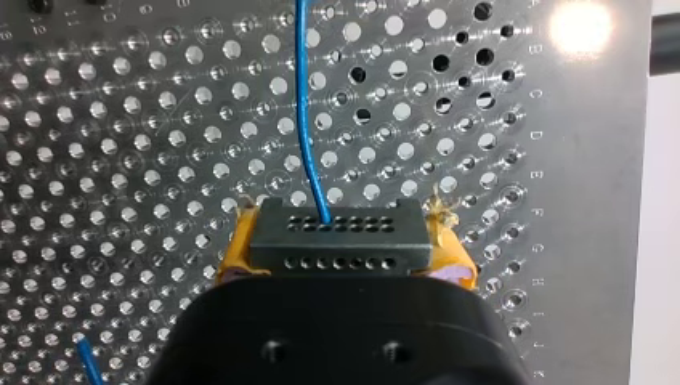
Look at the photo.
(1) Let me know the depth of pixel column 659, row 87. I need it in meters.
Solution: 0.250 m.
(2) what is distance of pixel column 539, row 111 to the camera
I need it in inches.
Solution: 9.1 in.
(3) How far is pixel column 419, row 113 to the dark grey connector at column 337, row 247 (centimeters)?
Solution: 14.2 cm.
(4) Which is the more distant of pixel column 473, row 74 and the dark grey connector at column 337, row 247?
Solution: Pixel column 473, row 74.
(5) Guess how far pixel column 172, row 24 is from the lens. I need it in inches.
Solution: 9.4 in.
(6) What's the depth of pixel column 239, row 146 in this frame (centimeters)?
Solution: 25.5 cm.
